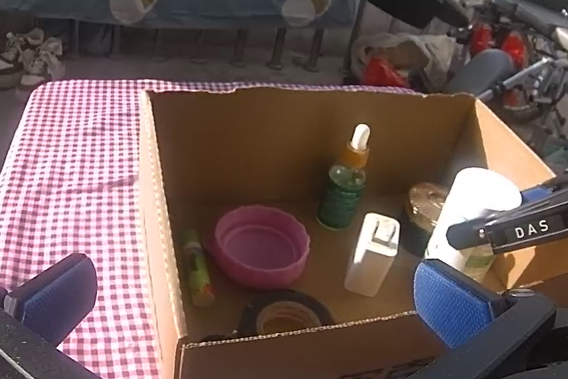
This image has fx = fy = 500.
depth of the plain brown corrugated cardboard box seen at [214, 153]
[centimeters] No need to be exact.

About 38 centimeters

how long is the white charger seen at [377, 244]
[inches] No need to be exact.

About 2 inches

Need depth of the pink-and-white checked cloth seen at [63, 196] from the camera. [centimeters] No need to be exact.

About 39 centimeters

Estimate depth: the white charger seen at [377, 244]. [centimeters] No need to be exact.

About 33 centimeters

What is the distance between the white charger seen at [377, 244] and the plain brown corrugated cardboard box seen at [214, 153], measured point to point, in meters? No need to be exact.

About 0.14 meters

